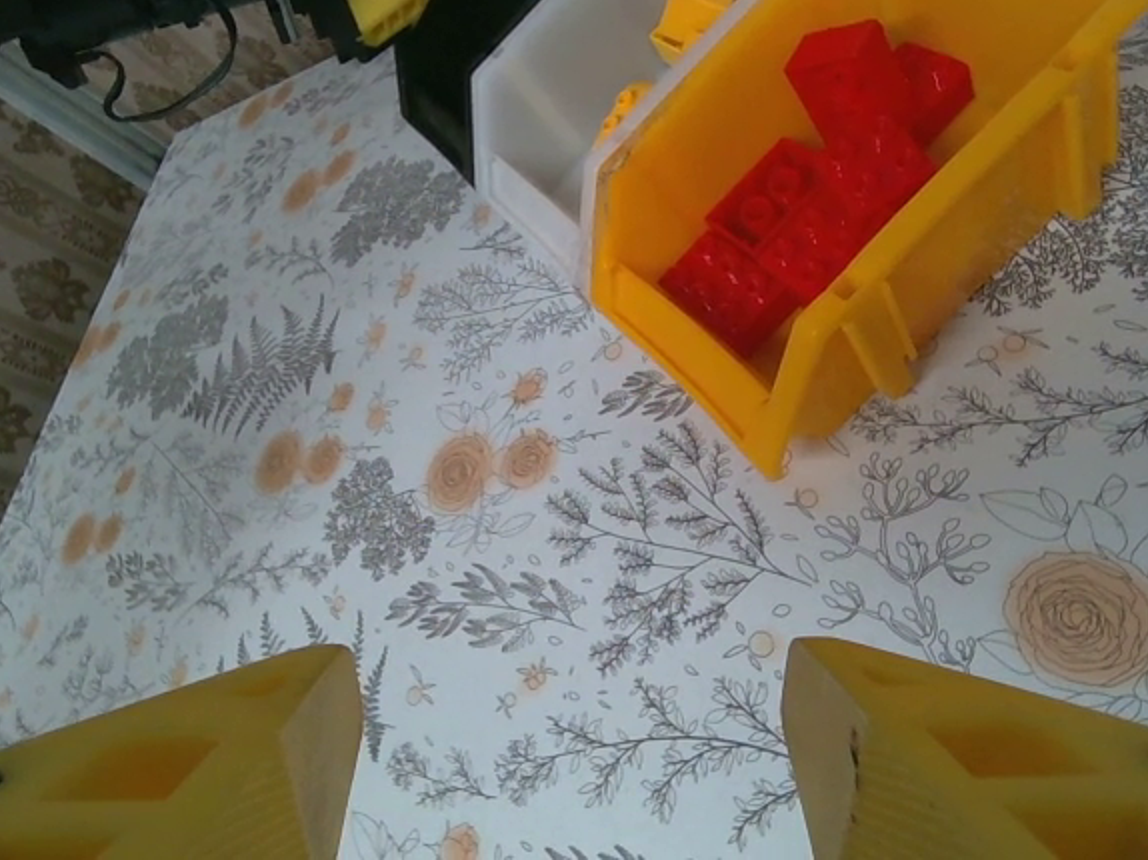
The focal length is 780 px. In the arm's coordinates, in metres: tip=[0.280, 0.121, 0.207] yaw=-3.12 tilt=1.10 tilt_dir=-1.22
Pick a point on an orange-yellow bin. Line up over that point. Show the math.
Orange-yellow bin: pixel (847, 329)
Spot straight below the gripper: (920, 785)
Gap right in the image ≈ 0.022 m, ignoring height (the point only appears left of the landing spot because of the viewpoint)
Gap up in the image ≈ 0.114 m
Image right, in the arm's axes = (cos(yaw), sin(yaw)) = (cos(-3.12), sin(-3.12)) = (-1.000, -0.022)
Image up, in the arm's axes = (-sin(yaw), cos(yaw)) = (0.022, -1.000)
Move = gap right · image right + gap up · image up = 0.022 · (-1.000, -0.022) + 0.114 · (0.022, -1.000) = (-0.019, -0.114) m
Target = tip + move = (0.280, 0.121) + (-0.019, -0.114) = (0.261, 0.007) m
Length of the move = √((-0.019)² + (-0.114)²) = 0.116 m
Lined up before moving (within 0.02 m)? 0.116 ≥ 0.02, so no
